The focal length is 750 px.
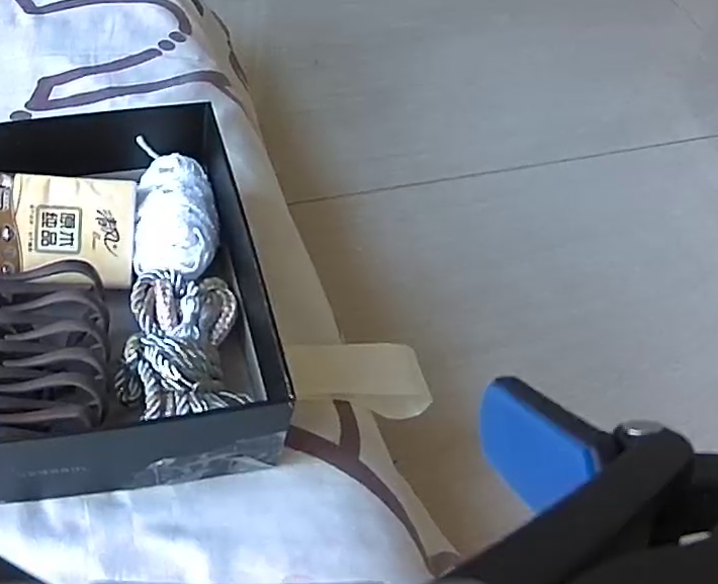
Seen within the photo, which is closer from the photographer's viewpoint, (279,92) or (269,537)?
(269,537)

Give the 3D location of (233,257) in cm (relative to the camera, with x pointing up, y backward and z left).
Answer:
(1.6, -36.0, 6.0)

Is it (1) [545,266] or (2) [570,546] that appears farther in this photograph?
(1) [545,266]

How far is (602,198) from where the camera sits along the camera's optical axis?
746 mm

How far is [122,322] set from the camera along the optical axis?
13.41 inches

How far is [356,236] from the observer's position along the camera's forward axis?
2.168 ft

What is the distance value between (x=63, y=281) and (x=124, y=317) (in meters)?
0.03

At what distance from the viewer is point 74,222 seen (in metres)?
0.34

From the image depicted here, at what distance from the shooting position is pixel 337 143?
2.370 ft

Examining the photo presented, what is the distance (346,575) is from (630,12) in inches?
36.43

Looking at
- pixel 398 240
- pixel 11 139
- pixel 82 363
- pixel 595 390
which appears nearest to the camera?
pixel 82 363

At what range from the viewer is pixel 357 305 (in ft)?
2.03

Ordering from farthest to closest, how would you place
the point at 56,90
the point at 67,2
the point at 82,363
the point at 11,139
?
the point at 67,2 → the point at 56,90 → the point at 11,139 → the point at 82,363

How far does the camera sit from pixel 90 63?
477 millimetres

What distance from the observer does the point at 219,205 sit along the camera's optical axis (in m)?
0.37

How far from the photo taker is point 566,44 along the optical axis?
0.90 meters

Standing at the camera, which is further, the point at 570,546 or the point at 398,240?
the point at 398,240

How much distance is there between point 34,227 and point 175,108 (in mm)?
95

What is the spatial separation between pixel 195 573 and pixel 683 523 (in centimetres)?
26.0

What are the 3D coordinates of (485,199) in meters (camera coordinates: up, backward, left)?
(0.086, -0.712, -0.122)

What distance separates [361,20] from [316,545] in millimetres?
679

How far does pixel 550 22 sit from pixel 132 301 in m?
0.77

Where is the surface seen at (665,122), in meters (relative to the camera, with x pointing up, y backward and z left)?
(0.191, -0.841, -0.375)
